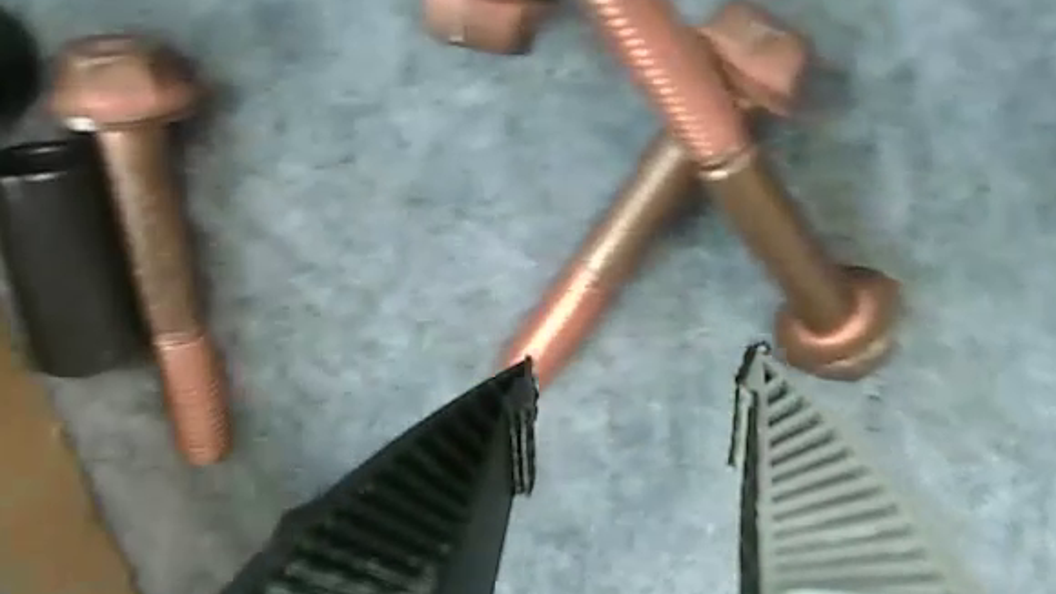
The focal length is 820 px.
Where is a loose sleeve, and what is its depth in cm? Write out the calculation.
Location: (66, 254)
Edges: (32, 142), (96, 374)
Apparent size = √((96 - 32)² + (374 - 142)²) = 241 px
Actual size ≈ 3.9 cm
Depth = focal length × actual size / apparent size = 820 × 3.9 / 241 = 13.3 cm
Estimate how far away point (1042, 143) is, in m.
0.13
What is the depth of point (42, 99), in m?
0.13
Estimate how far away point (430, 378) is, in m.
0.15
